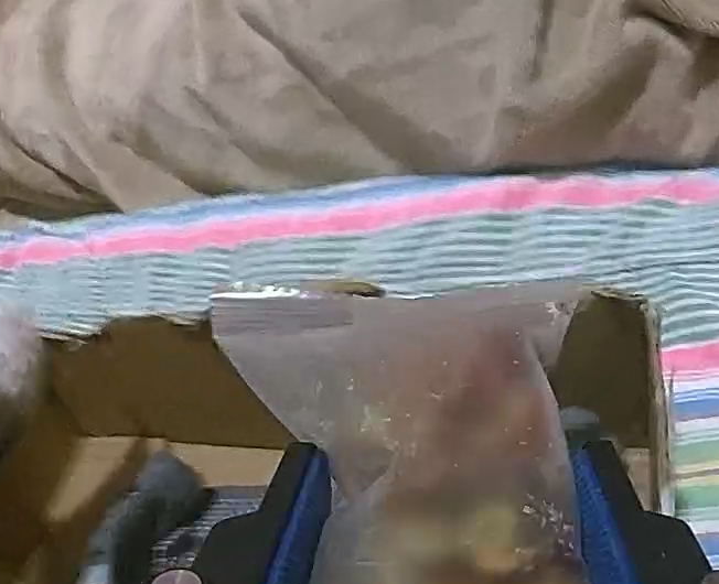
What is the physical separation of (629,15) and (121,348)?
0.750 ft

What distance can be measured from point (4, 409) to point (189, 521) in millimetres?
76

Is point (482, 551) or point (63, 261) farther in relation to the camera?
point (63, 261)

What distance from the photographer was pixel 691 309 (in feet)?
0.710

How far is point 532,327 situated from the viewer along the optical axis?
120mm

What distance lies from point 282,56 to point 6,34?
0.308m

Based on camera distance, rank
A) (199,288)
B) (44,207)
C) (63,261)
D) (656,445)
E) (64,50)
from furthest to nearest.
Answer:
(44,207) > (64,50) > (63,261) > (199,288) > (656,445)

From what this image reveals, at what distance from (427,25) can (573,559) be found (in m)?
0.227

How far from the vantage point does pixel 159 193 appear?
403 mm

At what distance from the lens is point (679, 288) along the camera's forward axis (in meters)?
0.223

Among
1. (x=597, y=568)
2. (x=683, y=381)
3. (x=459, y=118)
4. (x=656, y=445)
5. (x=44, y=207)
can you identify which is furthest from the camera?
(x=44, y=207)

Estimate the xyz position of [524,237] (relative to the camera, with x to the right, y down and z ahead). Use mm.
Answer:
(64, -21, 259)

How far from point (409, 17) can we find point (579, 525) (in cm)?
22.8

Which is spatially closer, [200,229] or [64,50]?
[200,229]

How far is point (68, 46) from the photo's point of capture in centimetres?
43.2

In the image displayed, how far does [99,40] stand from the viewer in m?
0.415

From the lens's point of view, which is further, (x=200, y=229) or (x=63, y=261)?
(x=63, y=261)

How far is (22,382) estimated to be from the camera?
197 mm

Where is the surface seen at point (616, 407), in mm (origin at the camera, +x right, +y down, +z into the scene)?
(72, 33, 180)

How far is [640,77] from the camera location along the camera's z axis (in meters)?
0.239

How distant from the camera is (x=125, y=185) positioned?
0.409 meters

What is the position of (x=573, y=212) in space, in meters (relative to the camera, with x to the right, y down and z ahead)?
(0.084, -0.032, 0.258)

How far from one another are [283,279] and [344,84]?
3.64 inches
